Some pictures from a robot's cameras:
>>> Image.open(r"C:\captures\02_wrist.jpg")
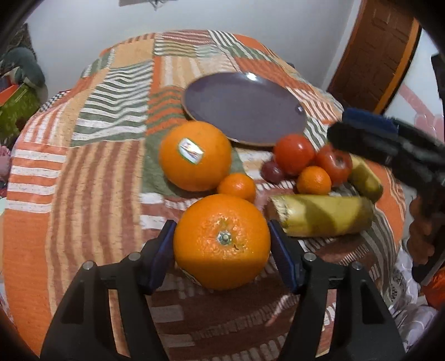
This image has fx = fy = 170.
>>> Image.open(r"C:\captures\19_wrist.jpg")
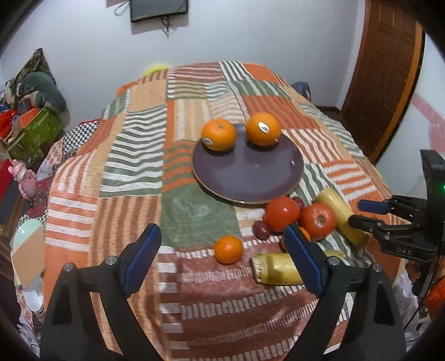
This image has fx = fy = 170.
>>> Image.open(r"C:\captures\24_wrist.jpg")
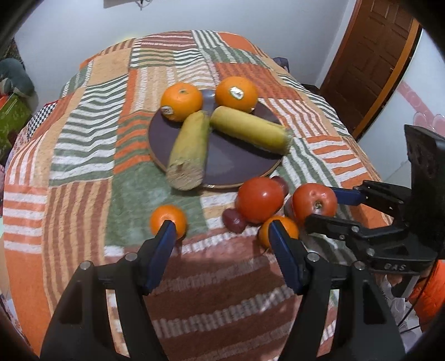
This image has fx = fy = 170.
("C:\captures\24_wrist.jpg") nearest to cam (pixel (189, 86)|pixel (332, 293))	pixel (332, 293)
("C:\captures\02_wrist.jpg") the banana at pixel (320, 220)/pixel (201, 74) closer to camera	banana at pixel (320, 220)
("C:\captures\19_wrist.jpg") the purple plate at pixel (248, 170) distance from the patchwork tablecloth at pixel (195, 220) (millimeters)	123
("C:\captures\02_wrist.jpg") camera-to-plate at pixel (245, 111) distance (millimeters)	244
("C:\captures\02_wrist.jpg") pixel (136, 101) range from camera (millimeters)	243
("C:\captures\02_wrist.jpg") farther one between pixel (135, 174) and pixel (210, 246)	pixel (135, 174)
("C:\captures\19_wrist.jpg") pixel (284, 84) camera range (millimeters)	589
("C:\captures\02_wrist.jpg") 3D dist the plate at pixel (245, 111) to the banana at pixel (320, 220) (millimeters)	189
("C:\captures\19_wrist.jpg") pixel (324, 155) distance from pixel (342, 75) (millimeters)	2070
